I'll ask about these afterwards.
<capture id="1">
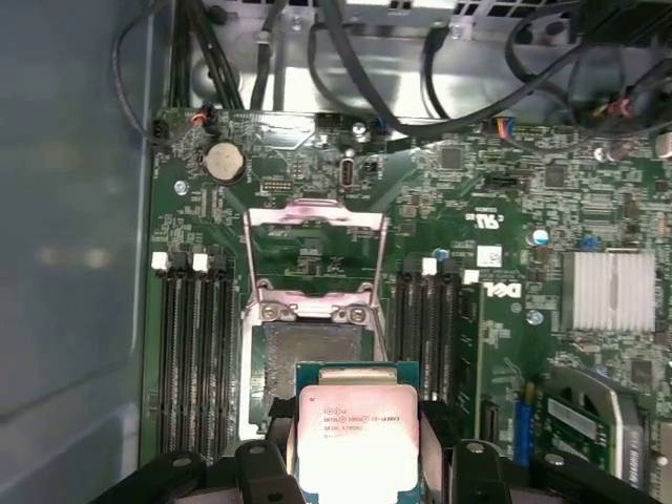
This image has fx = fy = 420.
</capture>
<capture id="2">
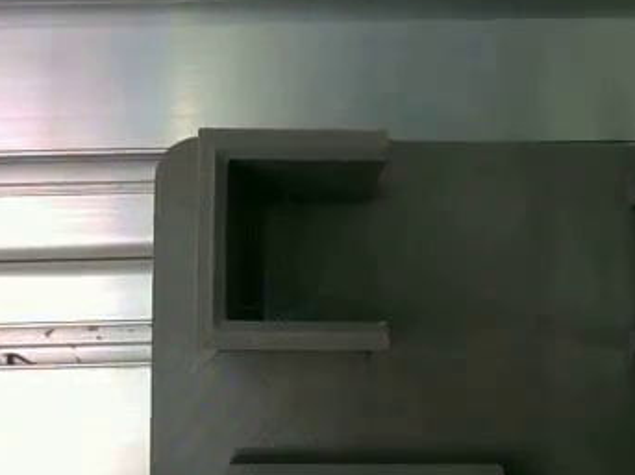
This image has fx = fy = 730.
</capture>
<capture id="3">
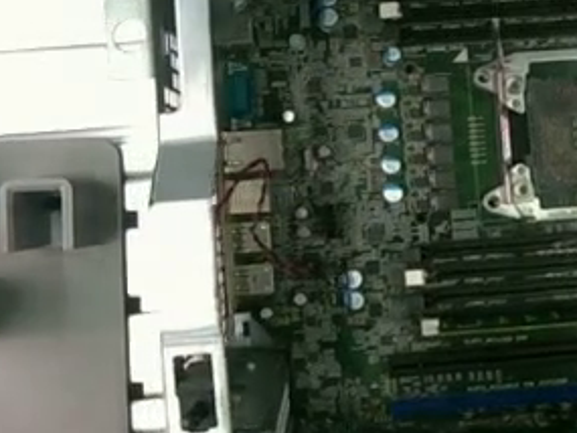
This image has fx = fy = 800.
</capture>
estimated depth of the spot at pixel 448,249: 35.2cm.
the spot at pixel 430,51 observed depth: 35.2cm.
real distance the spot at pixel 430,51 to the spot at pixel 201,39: 15.8cm.
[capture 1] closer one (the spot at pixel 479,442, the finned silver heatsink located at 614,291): The spot at pixel 479,442.
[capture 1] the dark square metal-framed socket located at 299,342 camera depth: 22.3cm.
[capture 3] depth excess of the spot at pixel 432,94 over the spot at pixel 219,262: 13.9cm.
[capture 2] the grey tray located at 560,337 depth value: 16.4cm.
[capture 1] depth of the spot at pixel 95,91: 17.5cm.
